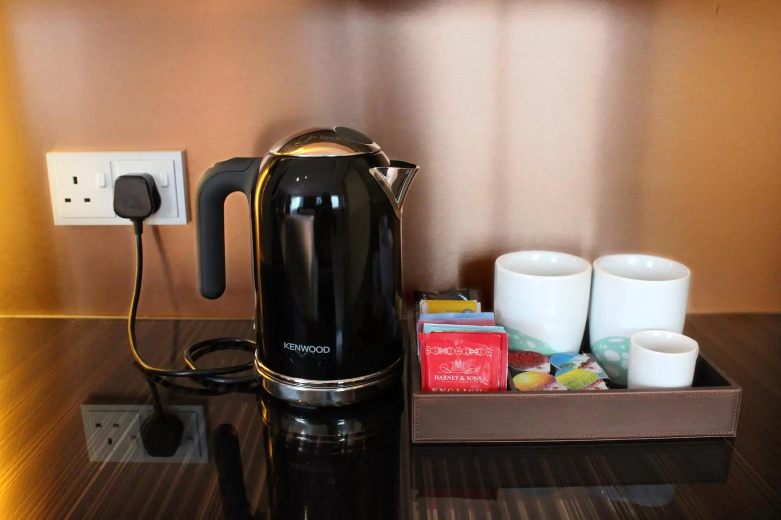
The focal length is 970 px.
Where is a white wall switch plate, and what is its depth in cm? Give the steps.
Position in the image: (99, 179)
Edge pixels: (49, 187), (183, 184)
Span in the image = sqrt((183 - 49)^2 + (187 - 184)^2) = 134 px
Physical span ≈ 14.9 cm
Distance from the camera = focal length * physical span / span in the image = 970 * 14.9 / 134 = 107.9 cm
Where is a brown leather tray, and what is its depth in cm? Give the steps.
Position in the image: (573, 411)
Edge pixels: (411, 413), (739, 406)
Span in the image = sqrt((739 - 411)^2 + (413 - 406)^2) = 328 px
Physical span ≈ 28.4 cm
Distance from the camera = focal length * physical span / span in the image = 970 * 28.4 / 328 = 84.0 cm
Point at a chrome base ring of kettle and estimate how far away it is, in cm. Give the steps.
Position in the image: (328, 387)
Edge pixels: (264, 387), (400, 377)
Span in the image = sqrt((400 - 264)^2 + (387 - 377)^2) = 136 px
Physical span ≈ 12.5 cm
Distance from the camera = focal length * physical span / span in the image = 970 * 12.5 / 136 = 89.2 cm
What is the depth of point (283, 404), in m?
0.916
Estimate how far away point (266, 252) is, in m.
0.876
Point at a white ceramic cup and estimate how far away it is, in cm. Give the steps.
Position in the image: (634, 304)
Edge pixels: (597, 358), (665, 259)
Span in the image = sqrt((665 - 597)^2 + (358 - 259)^2) = 120 px
Physical span ≈ 11.5 cm
Distance from the camera = focal length * physical span / span in the image = 970 * 11.5 / 120 = 93.0 cm
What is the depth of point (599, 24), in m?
1.012
